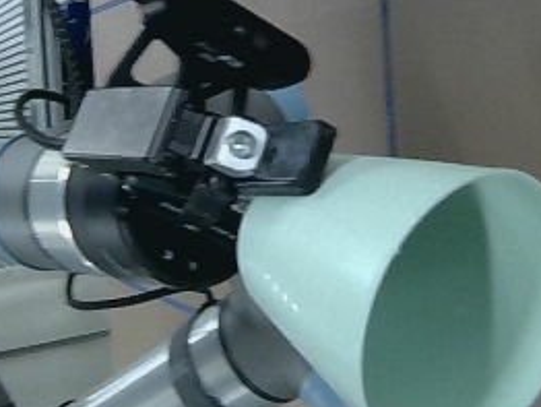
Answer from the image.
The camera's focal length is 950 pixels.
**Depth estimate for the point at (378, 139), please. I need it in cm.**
76.0cm

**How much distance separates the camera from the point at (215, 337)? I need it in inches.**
20.3in

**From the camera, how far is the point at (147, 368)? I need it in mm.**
551mm

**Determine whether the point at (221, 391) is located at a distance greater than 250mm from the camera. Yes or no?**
yes

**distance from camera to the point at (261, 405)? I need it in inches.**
20.3in

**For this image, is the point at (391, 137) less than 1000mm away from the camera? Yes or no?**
yes

